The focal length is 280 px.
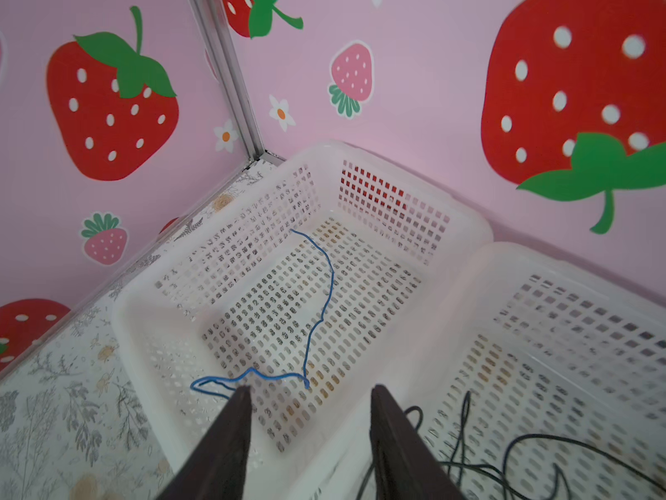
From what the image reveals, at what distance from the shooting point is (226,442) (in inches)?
2.69

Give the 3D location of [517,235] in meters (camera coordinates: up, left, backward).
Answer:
(0.018, -0.230, -0.373)

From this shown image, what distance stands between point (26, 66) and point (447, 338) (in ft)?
1.727

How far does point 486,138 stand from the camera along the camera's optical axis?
319mm

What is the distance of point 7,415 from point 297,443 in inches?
14.83

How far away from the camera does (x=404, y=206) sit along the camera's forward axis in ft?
1.211

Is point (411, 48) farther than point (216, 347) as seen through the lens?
No

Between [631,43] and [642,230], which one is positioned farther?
[642,230]

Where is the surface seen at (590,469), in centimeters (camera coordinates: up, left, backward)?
(-18.4, -22.9, -27.5)

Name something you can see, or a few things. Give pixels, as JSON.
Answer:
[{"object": "blue cable", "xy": [332, 281]}]

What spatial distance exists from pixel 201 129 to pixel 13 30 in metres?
0.249

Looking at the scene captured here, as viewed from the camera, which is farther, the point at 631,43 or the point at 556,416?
the point at 556,416

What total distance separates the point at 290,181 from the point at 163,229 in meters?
0.306

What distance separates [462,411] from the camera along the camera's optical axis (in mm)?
299

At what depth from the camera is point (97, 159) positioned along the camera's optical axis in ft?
1.252

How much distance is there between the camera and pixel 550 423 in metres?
0.294

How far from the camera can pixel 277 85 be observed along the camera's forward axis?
451 millimetres

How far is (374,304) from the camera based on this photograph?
0.372 m
